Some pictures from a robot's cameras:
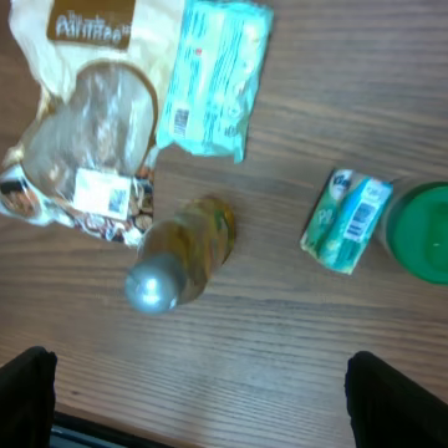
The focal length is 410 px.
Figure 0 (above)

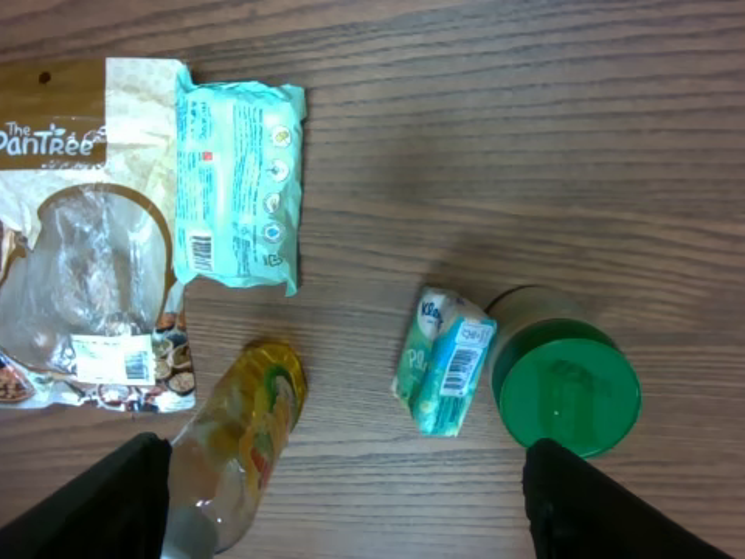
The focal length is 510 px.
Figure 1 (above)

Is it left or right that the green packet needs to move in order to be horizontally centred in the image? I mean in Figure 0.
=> Left
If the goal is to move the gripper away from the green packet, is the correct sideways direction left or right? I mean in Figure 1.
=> Right
